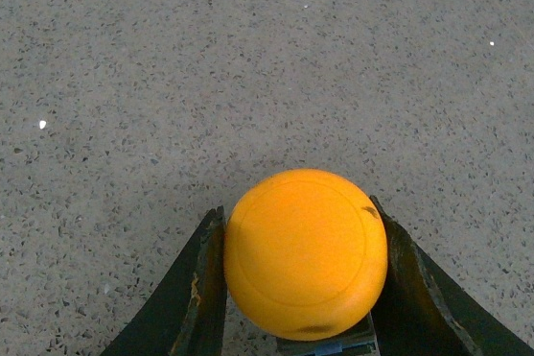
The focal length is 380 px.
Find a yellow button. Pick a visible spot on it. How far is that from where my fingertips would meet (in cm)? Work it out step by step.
Where the fingertips would meet: at (292, 204), depth ≈ 10.2 cm
Yellow button: at (306, 263), depth ≈ 7.9 cm
Ahead = object depth − fingertip depth = 7.9 − 10.2 = -2.3 cm
Right of the fingertips ≈ 0.1 cm
Down from the fingertips ≈ 0.8 cm
Straight-line distance = √(ahead² + right² + down²) = √((-2.3)² + 0.1² + 0.8²) = 2.4 cm
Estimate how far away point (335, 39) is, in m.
0.247
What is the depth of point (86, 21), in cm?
22.3
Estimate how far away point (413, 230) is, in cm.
18.3
